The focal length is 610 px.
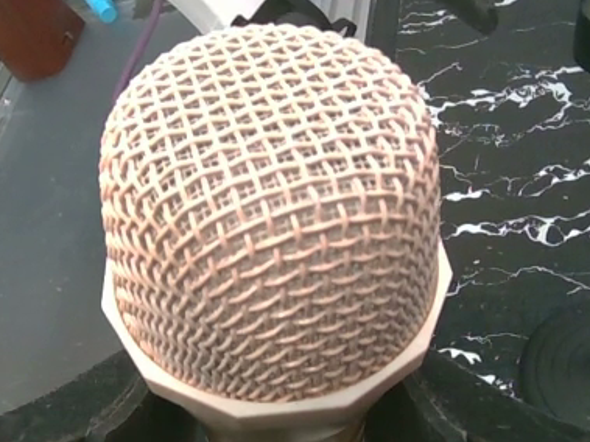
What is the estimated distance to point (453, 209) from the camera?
19.87 inches

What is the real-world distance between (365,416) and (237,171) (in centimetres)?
5.0

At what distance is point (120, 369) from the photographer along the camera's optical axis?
96 mm

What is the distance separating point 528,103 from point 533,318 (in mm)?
203

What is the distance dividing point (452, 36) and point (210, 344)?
0.600m

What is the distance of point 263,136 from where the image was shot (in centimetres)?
6.8

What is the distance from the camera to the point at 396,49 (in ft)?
2.080

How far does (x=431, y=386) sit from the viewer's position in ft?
0.292

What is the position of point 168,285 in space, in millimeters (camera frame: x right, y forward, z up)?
(-15, 72, -8)

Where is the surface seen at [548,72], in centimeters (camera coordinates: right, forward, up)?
(22.7, 54.8, 13.3)

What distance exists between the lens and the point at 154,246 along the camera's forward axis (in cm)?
7.0

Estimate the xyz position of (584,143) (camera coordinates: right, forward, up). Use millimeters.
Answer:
(234, 496, 62)

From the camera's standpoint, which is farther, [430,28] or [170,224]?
[430,28]

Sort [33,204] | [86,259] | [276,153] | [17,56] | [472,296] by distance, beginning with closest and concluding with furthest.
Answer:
[276,153] → [472,296] → [86,259] → [33,204] → [17,56]

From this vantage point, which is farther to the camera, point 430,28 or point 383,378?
point 430,28

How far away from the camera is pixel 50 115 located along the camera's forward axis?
0.796 metres

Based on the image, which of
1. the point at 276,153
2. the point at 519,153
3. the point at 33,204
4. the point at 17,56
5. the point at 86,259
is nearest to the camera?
the point at 276,153

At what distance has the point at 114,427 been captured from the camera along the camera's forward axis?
0.071 m

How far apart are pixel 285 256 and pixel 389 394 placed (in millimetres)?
37

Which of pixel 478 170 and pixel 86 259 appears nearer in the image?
pixel 478 170

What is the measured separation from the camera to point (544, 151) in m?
0.504
